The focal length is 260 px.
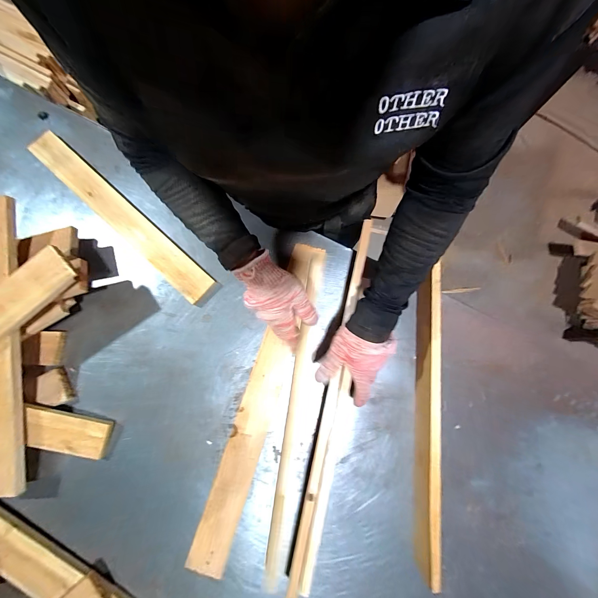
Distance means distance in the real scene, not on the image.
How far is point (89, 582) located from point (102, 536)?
2.01 inches

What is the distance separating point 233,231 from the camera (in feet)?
1.152

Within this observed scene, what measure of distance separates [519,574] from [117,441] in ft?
2.211

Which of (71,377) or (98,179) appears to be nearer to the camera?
(71,377)

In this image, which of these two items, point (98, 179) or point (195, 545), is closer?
point (195, 545)

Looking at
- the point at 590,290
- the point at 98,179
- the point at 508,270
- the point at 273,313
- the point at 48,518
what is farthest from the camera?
the point at 508,270

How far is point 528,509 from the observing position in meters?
0.416

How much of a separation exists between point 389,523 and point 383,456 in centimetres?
9.9

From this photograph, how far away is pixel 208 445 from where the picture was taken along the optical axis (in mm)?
447

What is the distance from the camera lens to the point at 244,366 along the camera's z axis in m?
0.472

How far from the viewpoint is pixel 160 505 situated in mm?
433

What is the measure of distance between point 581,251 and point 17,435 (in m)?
1.831

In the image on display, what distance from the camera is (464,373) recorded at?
470mm

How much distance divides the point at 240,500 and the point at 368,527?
213 millimetres

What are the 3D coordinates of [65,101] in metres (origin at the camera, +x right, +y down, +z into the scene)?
(-0.688, -0.584, 0.772)

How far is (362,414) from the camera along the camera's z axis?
0.459 m

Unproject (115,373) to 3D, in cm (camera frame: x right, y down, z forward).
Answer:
(-33.3, 13.5, 47.5)

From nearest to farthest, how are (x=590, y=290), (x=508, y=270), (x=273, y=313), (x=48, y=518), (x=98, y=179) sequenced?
(x=273, y=313)
(x=48, y=518)
(x=98, y=179)
(x=590, y=290)
(x=508, y=270)

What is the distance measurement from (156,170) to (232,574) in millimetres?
592

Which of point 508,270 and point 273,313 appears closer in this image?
point 273,313

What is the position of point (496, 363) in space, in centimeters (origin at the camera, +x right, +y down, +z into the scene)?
(36.6, 11.9, 48.5)

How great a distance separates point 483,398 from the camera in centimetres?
45.1

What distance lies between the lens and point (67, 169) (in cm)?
52.7
